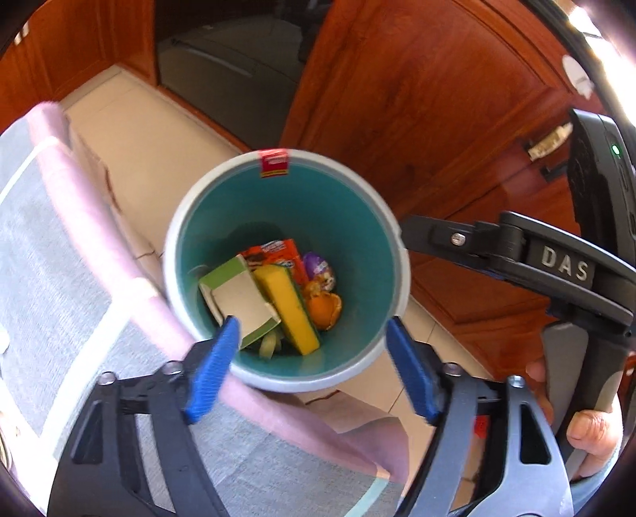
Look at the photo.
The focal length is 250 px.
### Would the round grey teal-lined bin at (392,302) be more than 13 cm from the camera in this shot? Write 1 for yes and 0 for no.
1

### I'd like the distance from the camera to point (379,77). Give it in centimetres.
Estimated at 28.1 cm.

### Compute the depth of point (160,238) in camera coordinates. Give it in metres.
0.572 m.

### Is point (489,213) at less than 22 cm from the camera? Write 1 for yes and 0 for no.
0

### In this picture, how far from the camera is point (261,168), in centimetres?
Maybe 24.1 cm.

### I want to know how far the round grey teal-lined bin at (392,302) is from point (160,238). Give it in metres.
It comes to 0.602 m.

